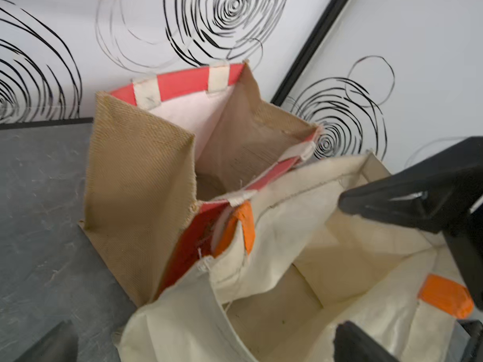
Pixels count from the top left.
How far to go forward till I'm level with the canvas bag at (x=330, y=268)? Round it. I'd say 27 centimeters.
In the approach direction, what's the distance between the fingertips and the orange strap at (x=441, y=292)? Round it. Looks like 14 centimeters.
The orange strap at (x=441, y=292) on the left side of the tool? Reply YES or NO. NO
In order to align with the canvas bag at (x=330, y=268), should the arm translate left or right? Right, that's it.
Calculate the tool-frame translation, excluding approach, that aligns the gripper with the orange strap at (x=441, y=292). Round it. It's 25 centimeters to the right and 14 centimeters down.
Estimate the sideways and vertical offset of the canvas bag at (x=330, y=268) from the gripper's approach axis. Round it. To center the canvas bag at (x=330, y=268) on the tool axis, the gripper moves 21 centimeters to the right and 24 centimeters down.
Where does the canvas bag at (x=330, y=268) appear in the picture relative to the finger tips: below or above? In the picture, the canvas bag at (x=330, y=268) is above the finger tips.
